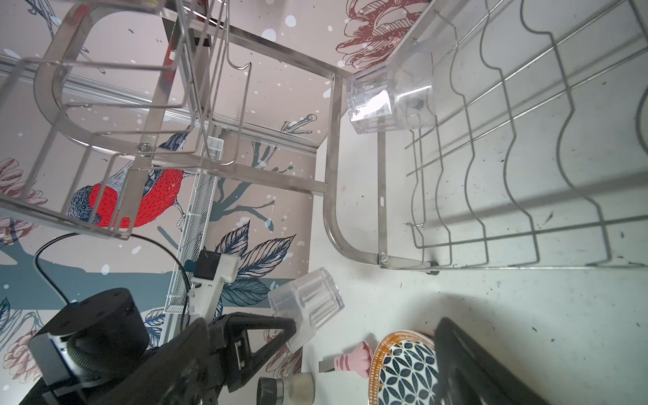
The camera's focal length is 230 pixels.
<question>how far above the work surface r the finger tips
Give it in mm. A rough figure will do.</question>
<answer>Around 202 millimetres.</answer>
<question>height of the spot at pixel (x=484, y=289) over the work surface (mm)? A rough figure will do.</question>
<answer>Around 0 millimetres.</answer>
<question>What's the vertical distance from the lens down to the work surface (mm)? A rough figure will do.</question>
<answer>Around 242 millimetres.</answer>
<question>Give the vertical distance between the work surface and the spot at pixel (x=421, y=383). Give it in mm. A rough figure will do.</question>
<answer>Around 20 millimetres.</answer>
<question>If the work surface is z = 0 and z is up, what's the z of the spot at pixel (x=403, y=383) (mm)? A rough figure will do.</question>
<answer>Around 22 millimetres.</answer>
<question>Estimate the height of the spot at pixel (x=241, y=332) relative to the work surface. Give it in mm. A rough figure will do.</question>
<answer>Around 215 millimetres.</answer>
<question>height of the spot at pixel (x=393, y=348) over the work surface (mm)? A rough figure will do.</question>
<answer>Around 41 millimetres.</answer>
